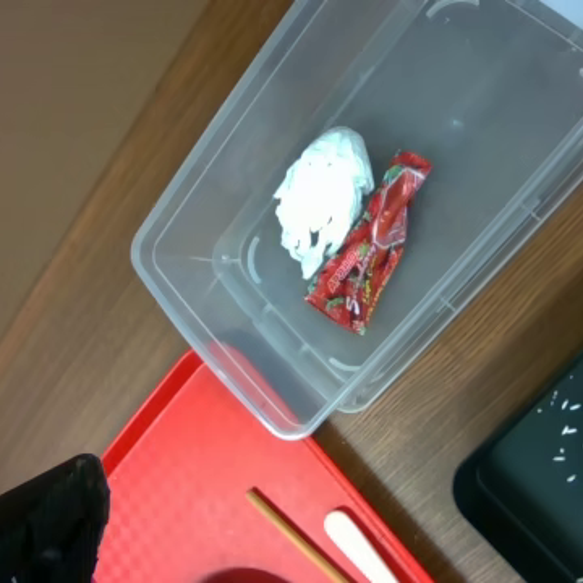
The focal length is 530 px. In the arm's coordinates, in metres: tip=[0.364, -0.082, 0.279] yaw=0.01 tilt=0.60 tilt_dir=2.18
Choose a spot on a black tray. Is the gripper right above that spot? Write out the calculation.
Black tray: pixel (536, 512)
Spot straight below the gripper: (510, 363)
Error right in the image ≈ 0.016 m
Error up in the image ≈ -0.100 m
Image right, in the arm's axes = (cos(yaw), sin(yaw)) = (cos(0.01), sin(0.01)) = (1.000, 0.010)
Image up, in the arm's axes = (-sin(yaw), cos(yaw)) = (-0.010, 1.000)
Move = error right × image right + error up × image up = 0.016 × (1.000, 0.010) + (-0.100) × (-0.010, 1.000) = (0.017, -0.100) m
Target = tip + move = (0.364, -0.082) + (0.017, -0.100) = (0.381, -0.182) m
Distance to move = √(0.017² + (-0.100)²) = 0.101 m
Lined up (within 0.02 m)? 0.101 ≥ 0.02, so no
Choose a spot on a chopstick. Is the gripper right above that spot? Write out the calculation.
Chopstick: pixel (310, 551)
Spot straight below the gripper: (510, 363)
Error right in the image ≈ -0.154 m
Error up in the image ≈ -0.153 m
Image right, in the arm's axes = (cos(yaw), sin(yaw)) = (cos(0.01), sin(0.01)) = (1.000, 0.010)
Image up, in the arm's axes = (-sin(yaw), cos(yaw)) = (-0.010, 1.000)
Move = error right × image right + error up × image up = -0.154 × (1.000, 0.010) + (-0.153) × (-0.010, 1.000) = (-0.152, -0.155) m
Target = tip + move = (0.364, -0.082) + (-0.152, -0.155) = (0.212, -0.237) m
Distance to move = √((-0.152)² + (-0.155)²) = 0.217 m
Lined up (within 0.02 m)? 0.217 ≥ 0.02, so no
